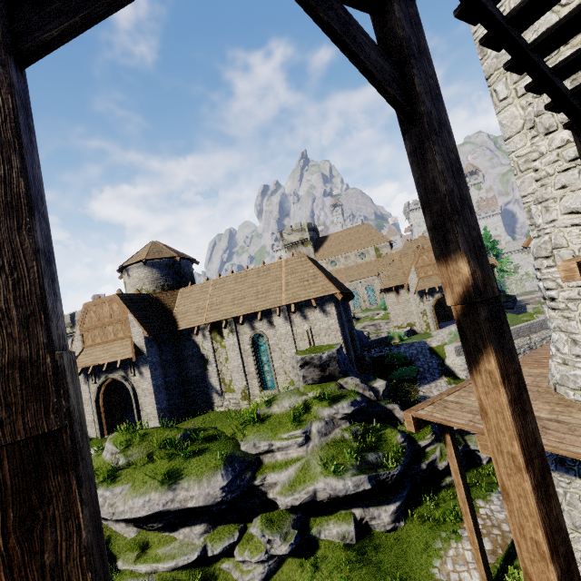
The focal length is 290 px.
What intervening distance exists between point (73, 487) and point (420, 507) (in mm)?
15168

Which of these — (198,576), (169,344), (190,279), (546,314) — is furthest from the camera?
(190,279)

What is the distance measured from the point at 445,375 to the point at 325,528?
15912 mm

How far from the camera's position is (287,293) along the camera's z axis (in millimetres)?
18641

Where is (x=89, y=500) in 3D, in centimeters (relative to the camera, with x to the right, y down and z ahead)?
(-78, 82, 113)

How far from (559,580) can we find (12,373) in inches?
146

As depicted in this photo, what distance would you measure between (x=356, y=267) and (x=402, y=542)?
48.6 metres

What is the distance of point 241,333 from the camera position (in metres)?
19.7

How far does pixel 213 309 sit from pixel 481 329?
1943cm

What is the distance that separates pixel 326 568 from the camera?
398 inches

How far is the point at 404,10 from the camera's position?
254 cm

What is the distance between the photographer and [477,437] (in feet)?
22.1

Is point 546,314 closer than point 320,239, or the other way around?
point 546,314

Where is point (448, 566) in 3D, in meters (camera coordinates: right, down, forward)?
(5.35, 9.38, 9.86)

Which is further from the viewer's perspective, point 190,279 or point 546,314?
point 190,279

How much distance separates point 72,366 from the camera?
48.5 inches

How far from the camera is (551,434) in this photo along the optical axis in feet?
19.8

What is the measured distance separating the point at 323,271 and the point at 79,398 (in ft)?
63.8

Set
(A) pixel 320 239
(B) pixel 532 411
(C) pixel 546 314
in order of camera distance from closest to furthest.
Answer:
(B) pixel 532 411 → (C) pixel 546 314 → (A) pixel 320 239

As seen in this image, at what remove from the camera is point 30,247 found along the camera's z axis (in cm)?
112

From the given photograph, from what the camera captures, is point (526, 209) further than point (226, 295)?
No

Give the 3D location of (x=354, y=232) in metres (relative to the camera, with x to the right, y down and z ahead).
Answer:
(13.40, -12.07, 60.81)

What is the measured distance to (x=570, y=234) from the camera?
6.78 metres
